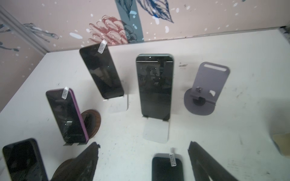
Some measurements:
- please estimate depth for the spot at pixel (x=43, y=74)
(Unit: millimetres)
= 518
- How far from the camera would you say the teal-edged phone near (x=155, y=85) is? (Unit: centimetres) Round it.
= 21
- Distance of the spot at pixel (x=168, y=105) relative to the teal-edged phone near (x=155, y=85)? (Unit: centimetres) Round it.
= 5
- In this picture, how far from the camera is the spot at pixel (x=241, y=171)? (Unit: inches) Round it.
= 8
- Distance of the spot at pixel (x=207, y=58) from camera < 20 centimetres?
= no
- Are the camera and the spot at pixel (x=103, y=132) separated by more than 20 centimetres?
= yes
